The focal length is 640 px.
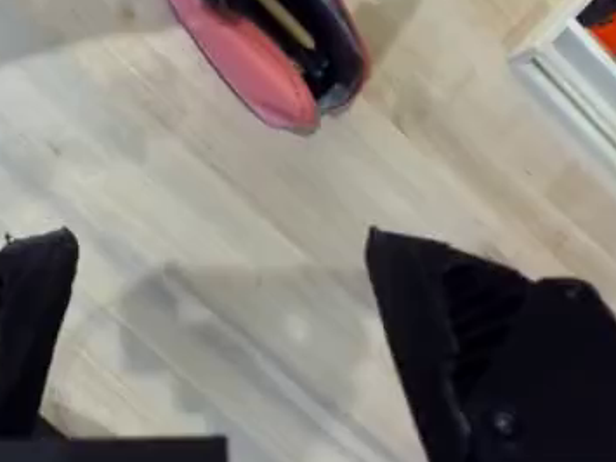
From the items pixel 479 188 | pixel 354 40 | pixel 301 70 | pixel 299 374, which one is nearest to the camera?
pixel 354 40

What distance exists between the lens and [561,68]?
0.59 metres

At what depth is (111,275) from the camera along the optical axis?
1.683 feet

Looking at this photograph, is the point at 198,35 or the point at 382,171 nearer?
the point at 198,35

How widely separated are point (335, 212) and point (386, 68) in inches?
5.33

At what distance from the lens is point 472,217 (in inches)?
23.12

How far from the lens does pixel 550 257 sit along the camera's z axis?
60.5 cm

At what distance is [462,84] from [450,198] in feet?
0.34

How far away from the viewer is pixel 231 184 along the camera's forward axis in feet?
1.76

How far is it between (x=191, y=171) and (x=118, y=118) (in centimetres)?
7.5

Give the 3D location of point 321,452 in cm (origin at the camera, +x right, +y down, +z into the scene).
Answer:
(1.0, 18.8, 55.6)

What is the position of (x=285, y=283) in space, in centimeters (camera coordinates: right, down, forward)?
(-2.0, 4.5, 54.8)

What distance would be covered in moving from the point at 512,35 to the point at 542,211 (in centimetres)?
16.0

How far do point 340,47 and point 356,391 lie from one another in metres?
0.29

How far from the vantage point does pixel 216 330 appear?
0.53 meters

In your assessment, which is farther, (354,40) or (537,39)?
(537,39)

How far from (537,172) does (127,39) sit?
381mm

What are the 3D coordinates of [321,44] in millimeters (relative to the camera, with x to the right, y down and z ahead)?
(10, -146, 496)

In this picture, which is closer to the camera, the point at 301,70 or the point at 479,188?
the point at 301,70

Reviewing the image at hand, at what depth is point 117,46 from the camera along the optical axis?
1.682 feet

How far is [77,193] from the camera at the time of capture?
1.659 feet

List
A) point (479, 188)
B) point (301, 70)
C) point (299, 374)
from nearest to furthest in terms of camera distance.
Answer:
point (301, 70) → point (299, 374) → point (479, 188)

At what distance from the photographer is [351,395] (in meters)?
0.56
